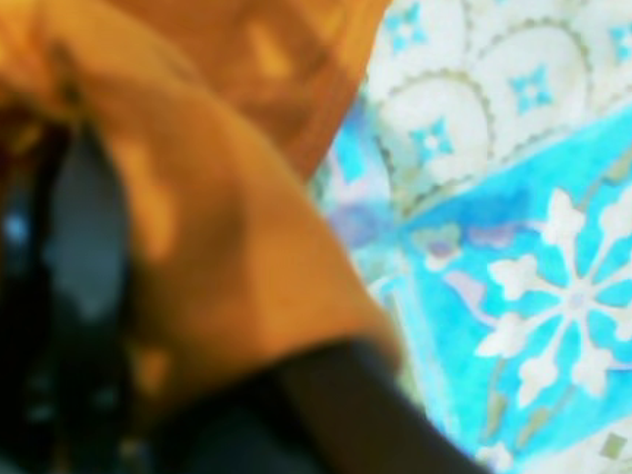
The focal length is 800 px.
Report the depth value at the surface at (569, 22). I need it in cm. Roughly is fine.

The surface at (569, 22) sits about 22 cm away.

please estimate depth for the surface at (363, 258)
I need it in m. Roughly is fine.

The camera is 0.21 m from the surface at (363, 258).

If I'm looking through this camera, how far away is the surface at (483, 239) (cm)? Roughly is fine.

I'd say 23 cm.

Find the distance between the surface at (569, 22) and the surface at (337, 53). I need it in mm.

They're about 68 mm apart.

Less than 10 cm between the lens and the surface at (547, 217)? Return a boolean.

False

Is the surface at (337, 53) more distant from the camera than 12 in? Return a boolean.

False

